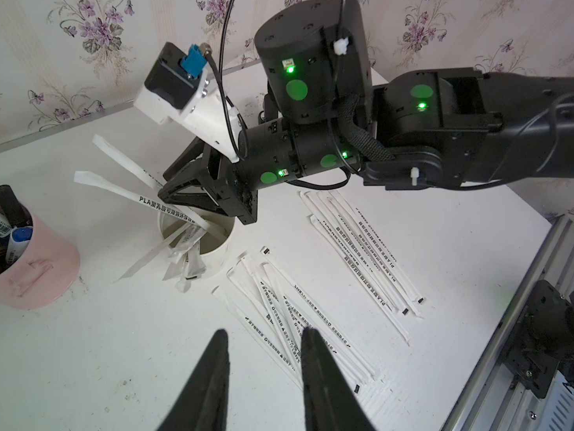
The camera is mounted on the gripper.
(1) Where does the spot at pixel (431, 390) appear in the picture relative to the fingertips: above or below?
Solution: below
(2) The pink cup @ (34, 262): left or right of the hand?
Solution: left
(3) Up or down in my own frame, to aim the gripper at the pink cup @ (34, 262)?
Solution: down
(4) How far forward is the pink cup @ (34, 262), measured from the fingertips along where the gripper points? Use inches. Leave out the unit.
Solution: 6.2
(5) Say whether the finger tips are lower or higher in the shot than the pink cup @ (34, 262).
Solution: lower
